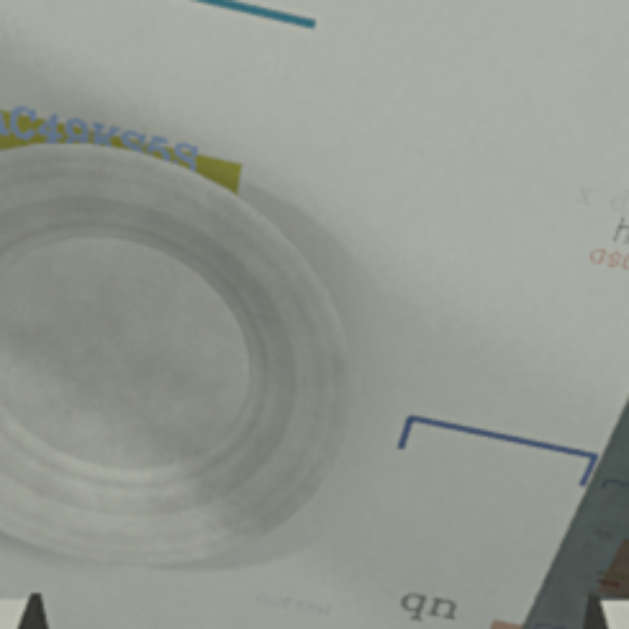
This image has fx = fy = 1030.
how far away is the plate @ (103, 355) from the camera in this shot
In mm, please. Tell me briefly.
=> The distance between the lens and the plate @ (103, 355) is 373 millimeters.
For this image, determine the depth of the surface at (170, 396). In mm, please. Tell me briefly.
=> The camera sees the surface at (170, 396) at a depth of 380 millimeters.
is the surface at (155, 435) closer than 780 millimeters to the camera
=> yes
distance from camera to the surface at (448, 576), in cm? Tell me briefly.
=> The estimated depth of the surface at (448, 576) from the camera is 42 centimeters.
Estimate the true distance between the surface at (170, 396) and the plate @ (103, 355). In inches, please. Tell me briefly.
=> From the surface at (170, 396) to the plate @ (103, 355) it is 1 inch.
